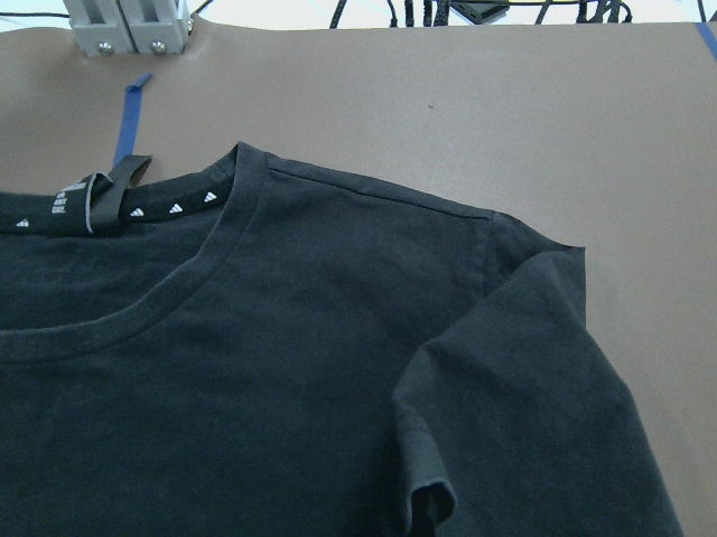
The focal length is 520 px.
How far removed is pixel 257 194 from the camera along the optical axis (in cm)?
28.0

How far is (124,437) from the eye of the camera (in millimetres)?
220

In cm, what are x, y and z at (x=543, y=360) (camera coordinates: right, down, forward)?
(8.4, 4.3, 23.8)

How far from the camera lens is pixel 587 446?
0.222m

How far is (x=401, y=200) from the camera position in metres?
0.290

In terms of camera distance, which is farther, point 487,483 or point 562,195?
point 562,195

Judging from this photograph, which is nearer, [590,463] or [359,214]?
[590,463]

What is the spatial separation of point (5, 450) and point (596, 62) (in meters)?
0.407

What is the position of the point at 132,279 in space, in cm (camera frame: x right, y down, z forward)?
(-11.4, 0.6, 25.9)

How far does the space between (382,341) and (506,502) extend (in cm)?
8.7

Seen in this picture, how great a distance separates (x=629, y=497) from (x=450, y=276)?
0.123m

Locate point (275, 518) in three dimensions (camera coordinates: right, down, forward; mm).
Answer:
(-34, 101, 207)

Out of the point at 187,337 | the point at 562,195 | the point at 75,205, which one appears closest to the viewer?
the point at 187,337

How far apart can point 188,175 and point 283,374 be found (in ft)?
0.424

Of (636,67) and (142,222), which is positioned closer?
(142,222)

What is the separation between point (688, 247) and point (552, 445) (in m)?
0.146

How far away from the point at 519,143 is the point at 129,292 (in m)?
0.238

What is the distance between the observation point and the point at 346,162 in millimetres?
306

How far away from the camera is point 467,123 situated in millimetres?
325

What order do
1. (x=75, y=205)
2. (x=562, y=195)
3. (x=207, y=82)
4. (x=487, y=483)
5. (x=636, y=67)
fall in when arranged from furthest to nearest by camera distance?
(x=636, y=67) > (x=207, y=82) > (x=562, y=195) > (x=75, y=205) > (x=487, y=483)

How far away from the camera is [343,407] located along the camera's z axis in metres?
0.233

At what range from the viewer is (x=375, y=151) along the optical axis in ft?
1.020

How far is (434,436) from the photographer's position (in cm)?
22.1
